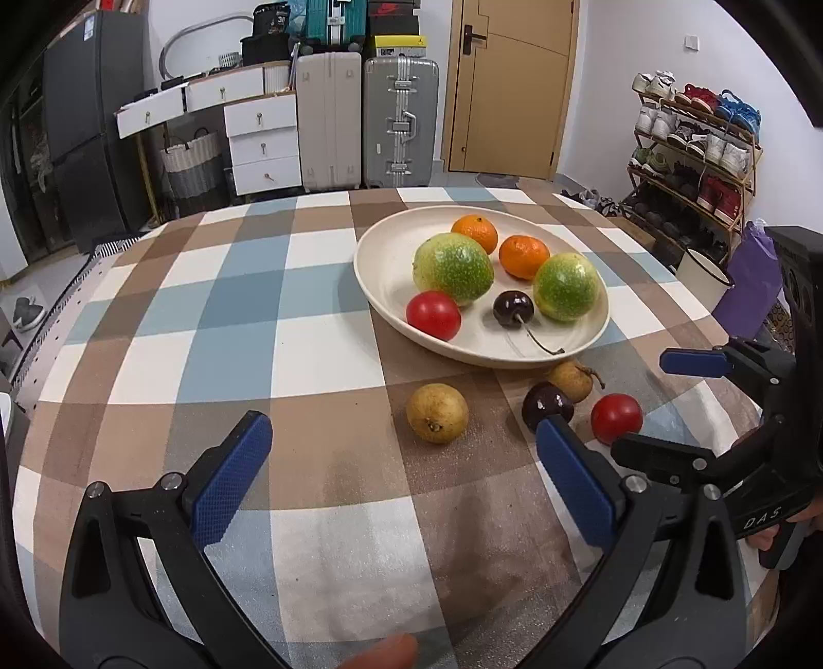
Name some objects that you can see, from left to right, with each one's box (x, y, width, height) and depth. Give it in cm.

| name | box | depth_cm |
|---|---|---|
| white drawer cabinet | [186, 67, 78, 45] | 93.6 |
| white drawer cabinet | [224, 94, 73, 43] | 110.7 |
| white drawer cabinet | [229, 127, 70, 39] | 119.3 |
| white drawer cabinet | [233, 155, 69, 40] | 132.7 |
| silver suitcase | [296, 52, 66, 140] | 107.9 |
| white round plate | [354, 205, 256, 163] | 24.9 |
| silver suitcase | [363, 56, 76, 131] | 114.7 |
| red cherry tomato | [406, 291, 55, 50] | 17.4 |
| small orange | [451, 214, 47, 40] | 24.5 |
| small orange | [498, 235, 52, 45] | 22.8 |

